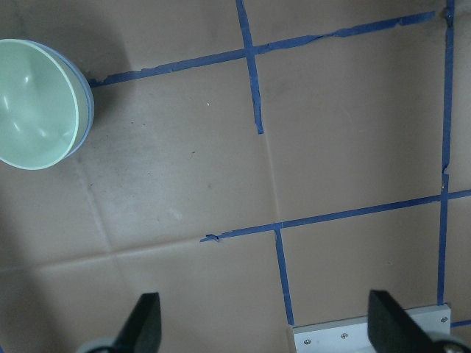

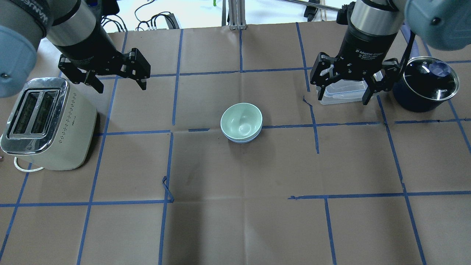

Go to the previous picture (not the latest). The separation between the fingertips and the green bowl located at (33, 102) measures 39.4 cm.
